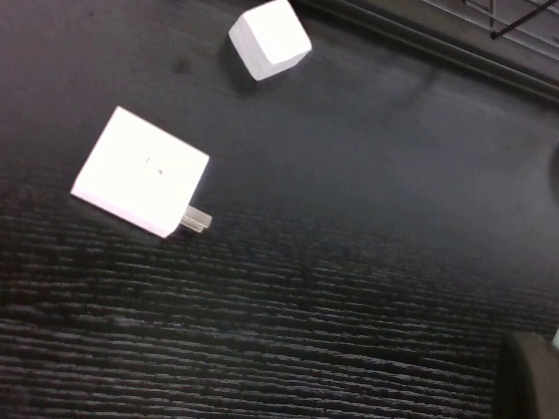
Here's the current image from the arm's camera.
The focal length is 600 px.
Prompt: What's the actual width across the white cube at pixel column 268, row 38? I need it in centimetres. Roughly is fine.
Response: 4 centimetres

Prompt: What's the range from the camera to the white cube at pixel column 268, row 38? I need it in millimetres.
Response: 374 millimetres

